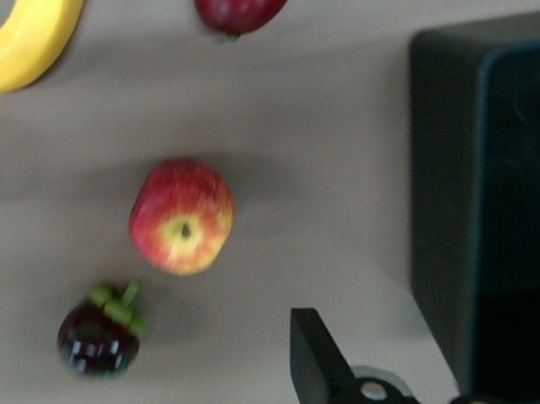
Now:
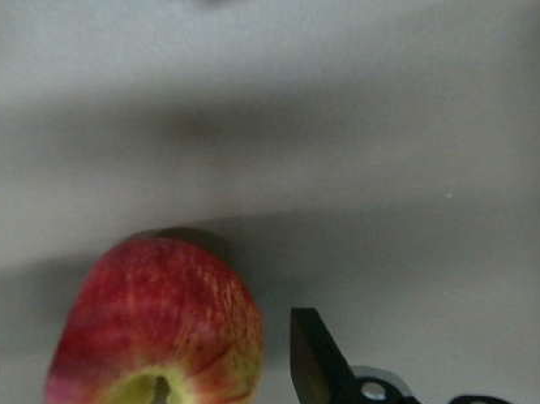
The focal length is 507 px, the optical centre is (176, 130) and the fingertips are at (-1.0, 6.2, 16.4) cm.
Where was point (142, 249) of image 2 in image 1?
[179, 165]
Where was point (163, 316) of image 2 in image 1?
[191, 195]
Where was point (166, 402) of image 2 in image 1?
[188, 232]
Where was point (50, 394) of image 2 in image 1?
[134, 227]
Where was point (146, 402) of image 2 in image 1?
[179, 232]
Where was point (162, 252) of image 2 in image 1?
[189, 167]
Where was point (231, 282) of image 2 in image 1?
[221, 183]
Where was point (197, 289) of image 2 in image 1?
[206, 185]
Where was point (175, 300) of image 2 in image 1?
[196, 189]
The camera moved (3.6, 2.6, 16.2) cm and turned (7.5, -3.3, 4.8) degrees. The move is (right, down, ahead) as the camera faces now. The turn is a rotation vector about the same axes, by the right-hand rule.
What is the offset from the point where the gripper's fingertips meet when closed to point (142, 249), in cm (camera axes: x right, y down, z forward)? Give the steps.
In image 1: (179, 165)
Lens distortion: small
Corrected for the turn = (179, 165) rotated by (-7.5, 3.3, -4.8) degrees = (214, 231)
Parallax in x = 214 - 142 = 72 px
Pixels from centre = 214 - 176 = 38 px
Depth = (focal length * move right - pixels from centre * move ahead) / parallax = (507 * 3.6 - 38 * 16.2) / 72 = (1825.2 - 615.6) / 72 = 1209.6 / 72 = 16.8 cm
Right of the camera = (x - centre x) * depth / focal length = (142 - 176) * 16.8 / 507 = -1.1 cm
Down from the camera = (y - centre y) * depth / focal length = (249 - 130) * 16.8 / 507 = 3.9 cm
Offset = (right, down, depth) - fingertips = (-1.1, 3.9, 16.8) - (-1.0, 6.2, 16.4) = (-0.1, -2.3, 0.4) cm
Between the fingers? no
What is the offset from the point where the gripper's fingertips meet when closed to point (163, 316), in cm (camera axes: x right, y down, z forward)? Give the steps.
In image 1: (191, 195)
Lens distortion: small
Corrected for the turn = (191, 195) rotated by (-7.5, 3.3, -4.8) degrees = (229, 262)
Parallax in x = 229 - 163 = 66 px
Pixels from centre = 229 - 176 = 53 px
Depth = (focal length * move right - pixels from centre * move ahead) / parallax = (507 * 3.6 - 53 * 16.2) / 66 = (1825.2 - 858.6) / 66 = 966.6 / 66 = 14.6 cm
Right of the camera = (x - centre x) * depth / focal length = (163 - 176) * 14.6 / 507 = -0.4 cm
Down from the camera = (y - centre y) * depth / focal length = (316 - 130) * 14.6 / 507 = 5.4 cm
Offset = (right, down, depth) - fingertips = (-0.4, 5.4, 14.6) - (-1.0, 6.2, 16.4) = (0.6, -0.8, -1.8) cm
Between the fingers? yes
